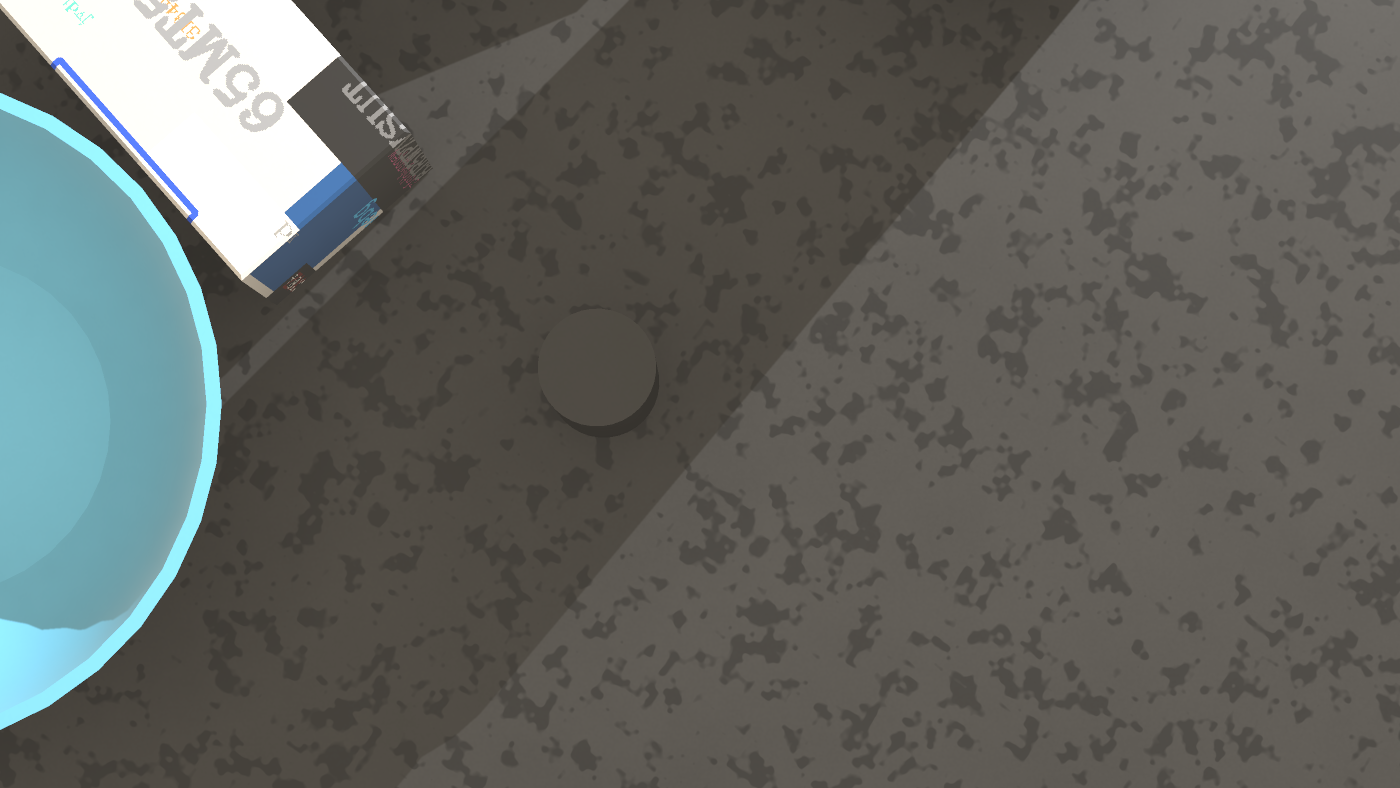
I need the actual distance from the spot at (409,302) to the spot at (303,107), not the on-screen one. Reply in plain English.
I get 5.5 centimetres.
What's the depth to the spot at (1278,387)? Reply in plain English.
It's roughly 48.6 centimetres from the lens.
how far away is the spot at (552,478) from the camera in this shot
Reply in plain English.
It's 48.4 centimetres away.
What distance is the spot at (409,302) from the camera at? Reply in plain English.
About 48.8 centimetres from the camera.
